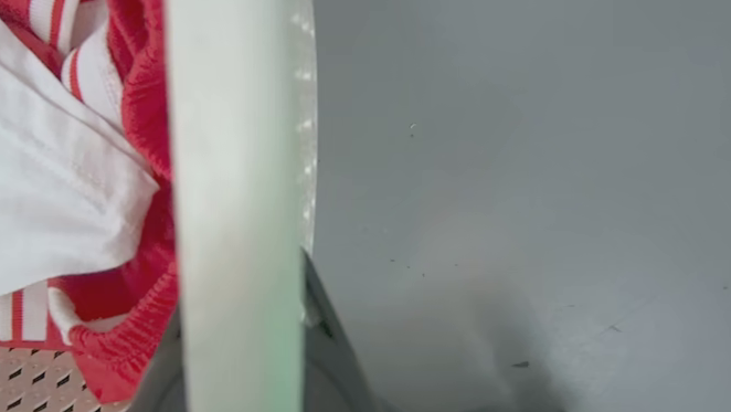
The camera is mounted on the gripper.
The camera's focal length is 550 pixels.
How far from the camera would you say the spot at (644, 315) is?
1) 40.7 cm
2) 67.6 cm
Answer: 2)
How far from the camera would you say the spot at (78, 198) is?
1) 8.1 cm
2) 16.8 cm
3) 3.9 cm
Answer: 2)
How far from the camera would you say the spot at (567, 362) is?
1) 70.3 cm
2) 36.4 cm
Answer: 1)
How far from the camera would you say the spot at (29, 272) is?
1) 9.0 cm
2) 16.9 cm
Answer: 2)
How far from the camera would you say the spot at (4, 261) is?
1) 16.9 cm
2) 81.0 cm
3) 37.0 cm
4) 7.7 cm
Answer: 1)
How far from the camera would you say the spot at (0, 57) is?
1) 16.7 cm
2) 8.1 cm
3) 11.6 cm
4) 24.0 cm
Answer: 1)
